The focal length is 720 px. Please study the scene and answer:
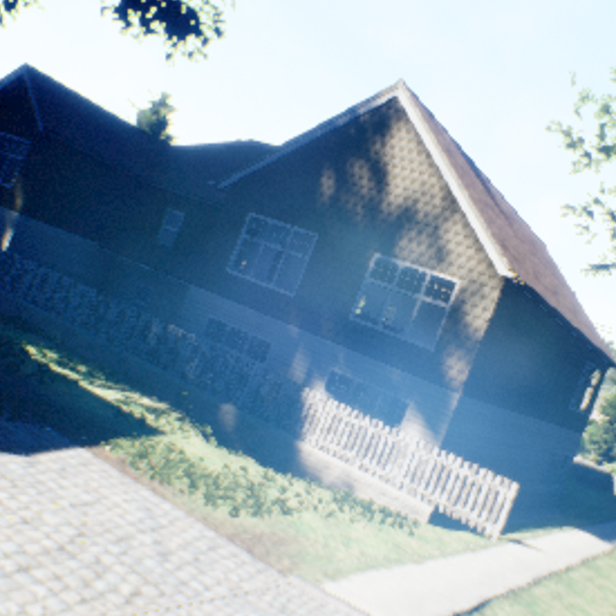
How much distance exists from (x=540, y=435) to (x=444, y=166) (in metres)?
11.4

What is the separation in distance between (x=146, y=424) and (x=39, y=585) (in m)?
7.45

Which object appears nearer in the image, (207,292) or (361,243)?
(361,243)

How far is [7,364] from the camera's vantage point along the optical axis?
1454 cm

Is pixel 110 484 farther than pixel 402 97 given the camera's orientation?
No

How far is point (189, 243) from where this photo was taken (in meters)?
31.9

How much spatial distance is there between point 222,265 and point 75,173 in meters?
10.9

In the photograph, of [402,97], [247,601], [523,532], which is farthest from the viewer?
[402,97]

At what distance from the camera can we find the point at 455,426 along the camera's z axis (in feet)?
61.4

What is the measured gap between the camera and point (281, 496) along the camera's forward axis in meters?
12.2

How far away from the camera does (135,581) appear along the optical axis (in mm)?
7207

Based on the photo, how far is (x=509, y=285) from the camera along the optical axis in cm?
1867

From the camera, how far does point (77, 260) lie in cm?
3265

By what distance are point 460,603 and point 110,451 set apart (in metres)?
5.63

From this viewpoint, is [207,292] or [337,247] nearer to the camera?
[337,247]

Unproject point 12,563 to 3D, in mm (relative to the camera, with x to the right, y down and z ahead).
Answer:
(-2560, 2285, 6763)

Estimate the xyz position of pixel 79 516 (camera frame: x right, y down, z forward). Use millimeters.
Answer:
(-2460, 2333, 8362)

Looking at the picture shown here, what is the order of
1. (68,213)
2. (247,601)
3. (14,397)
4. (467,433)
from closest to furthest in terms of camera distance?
(247,601) < (14,397) < (467,433) < (68,213)

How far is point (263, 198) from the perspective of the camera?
23480mm

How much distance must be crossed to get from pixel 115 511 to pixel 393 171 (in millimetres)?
14535

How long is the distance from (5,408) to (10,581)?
556 cm

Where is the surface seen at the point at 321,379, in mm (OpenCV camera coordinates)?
(535, 2092, 20719)

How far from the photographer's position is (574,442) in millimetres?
29721
